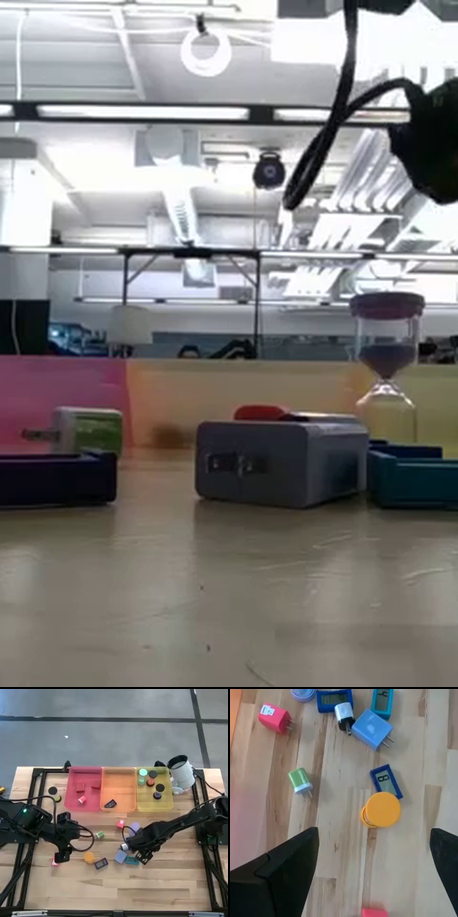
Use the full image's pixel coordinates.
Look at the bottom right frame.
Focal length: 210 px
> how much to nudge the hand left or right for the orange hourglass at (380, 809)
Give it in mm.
Looks like 20 mm right.
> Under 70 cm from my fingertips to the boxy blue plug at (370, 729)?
Yes
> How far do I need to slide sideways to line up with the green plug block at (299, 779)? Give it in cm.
Approximately 10 cm left.
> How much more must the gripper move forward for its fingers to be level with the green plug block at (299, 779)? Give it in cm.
Roughly 22 cm.
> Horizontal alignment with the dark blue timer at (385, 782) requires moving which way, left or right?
Hmm, right.
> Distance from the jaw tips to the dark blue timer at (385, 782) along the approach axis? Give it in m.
Approximately 0.24 m.
